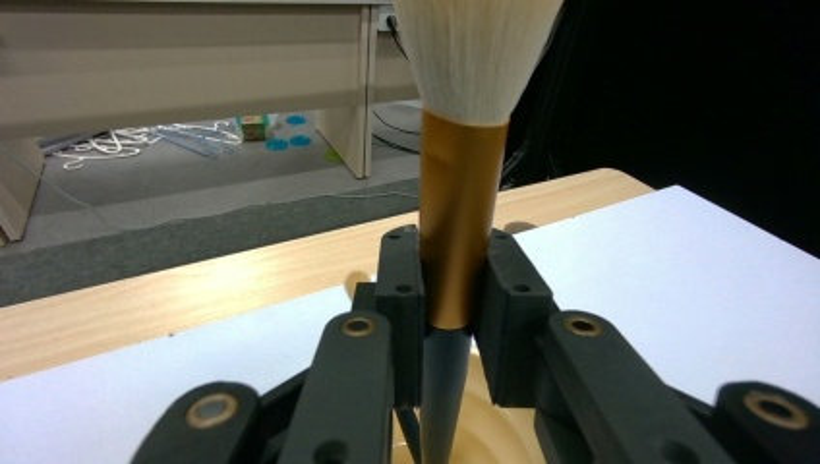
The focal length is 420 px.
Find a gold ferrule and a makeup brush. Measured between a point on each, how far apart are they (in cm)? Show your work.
Gold ferrule: pixel (463, 149), depth: about 7.7 cm
Makeup brush: pixel (474, 41), depth: about 6.5 cm
Offset in the image plane: about 1.5 cm
Depth offset = 7.7 - 6.5 = 1.2 cm
Total distance = sqrt(offset in the image plane^2 + depth offset^2) = sqrt(1.5^2 + 1.2^2) = 1.9 cm
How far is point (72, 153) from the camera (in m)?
1.76
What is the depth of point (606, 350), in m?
0.07
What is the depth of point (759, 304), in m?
0.37
